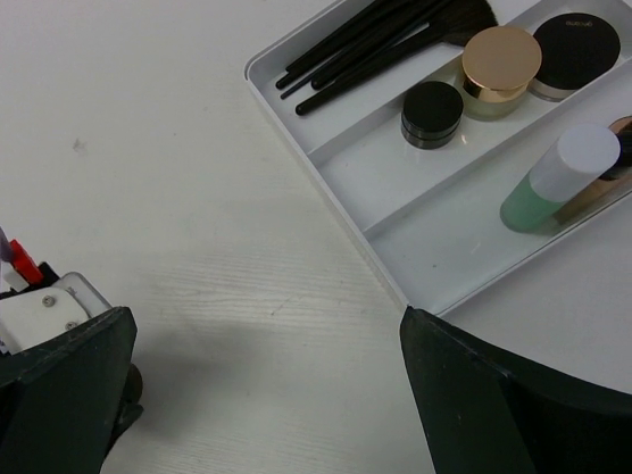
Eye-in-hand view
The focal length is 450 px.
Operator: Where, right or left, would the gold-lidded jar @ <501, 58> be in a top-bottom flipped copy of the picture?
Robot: right
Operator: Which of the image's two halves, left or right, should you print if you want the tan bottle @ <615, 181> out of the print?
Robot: left
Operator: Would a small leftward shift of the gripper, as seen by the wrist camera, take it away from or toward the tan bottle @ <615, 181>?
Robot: away from
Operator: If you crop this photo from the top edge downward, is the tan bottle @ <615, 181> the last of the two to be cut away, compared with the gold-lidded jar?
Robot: yes
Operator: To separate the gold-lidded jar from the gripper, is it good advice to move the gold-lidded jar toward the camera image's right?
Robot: yes
